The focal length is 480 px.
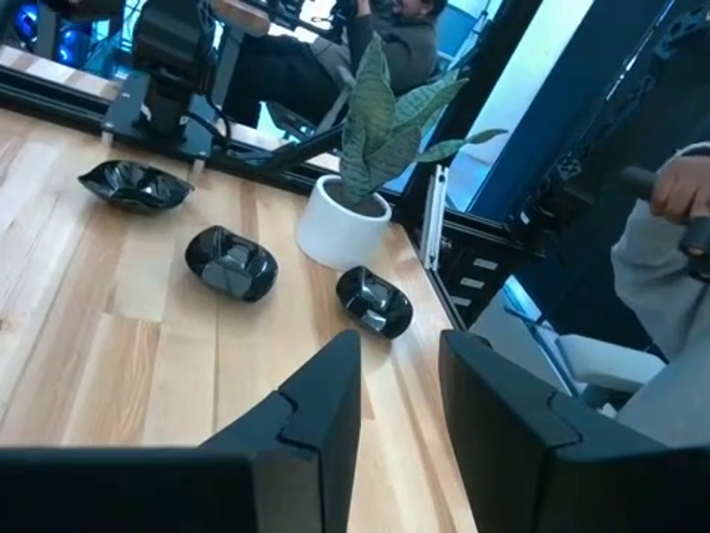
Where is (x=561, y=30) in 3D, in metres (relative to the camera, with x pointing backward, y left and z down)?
(-2.972, -1.290, -1.474)

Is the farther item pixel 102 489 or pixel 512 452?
pixel 512 452

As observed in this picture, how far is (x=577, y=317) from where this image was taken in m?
2.296

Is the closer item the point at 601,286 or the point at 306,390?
the point at 306,390

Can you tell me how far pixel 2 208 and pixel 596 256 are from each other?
7.612 ft

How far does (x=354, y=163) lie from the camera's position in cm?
51.7

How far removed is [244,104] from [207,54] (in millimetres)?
1717

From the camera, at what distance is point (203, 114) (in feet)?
2.151

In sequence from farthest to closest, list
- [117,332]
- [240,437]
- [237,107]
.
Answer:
[237,107]
[117,332]
[240,437]

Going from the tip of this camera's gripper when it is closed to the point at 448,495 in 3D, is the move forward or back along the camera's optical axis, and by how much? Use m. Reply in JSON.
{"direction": "forward", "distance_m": 0.257}

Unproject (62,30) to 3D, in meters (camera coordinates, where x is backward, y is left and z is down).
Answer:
(-1.771, 1.078, -0.871)

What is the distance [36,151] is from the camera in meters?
0.497

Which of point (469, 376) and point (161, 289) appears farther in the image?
point (161, 289)

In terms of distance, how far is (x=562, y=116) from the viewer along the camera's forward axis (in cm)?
290.9

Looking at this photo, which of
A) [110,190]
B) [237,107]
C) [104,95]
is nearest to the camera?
[110,190]

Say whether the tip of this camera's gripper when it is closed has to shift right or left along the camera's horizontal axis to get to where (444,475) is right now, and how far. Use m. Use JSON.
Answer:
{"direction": "right", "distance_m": 0.060}

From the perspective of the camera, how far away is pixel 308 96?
2162mm

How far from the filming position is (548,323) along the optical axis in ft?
7.993

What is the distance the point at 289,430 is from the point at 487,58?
61.8 cm

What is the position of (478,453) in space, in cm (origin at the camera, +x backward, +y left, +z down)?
(-8.1, -2.1, 3.2)

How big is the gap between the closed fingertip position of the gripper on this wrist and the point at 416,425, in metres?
0.327

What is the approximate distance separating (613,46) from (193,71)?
285.9cm

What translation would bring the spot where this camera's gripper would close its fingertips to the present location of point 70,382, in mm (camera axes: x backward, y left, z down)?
(-203, 198, 56)

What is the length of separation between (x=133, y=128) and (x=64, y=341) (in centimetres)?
32.5

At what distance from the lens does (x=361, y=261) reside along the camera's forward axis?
569 mm

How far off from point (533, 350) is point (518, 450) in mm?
2476

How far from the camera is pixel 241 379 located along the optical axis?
1.227ft
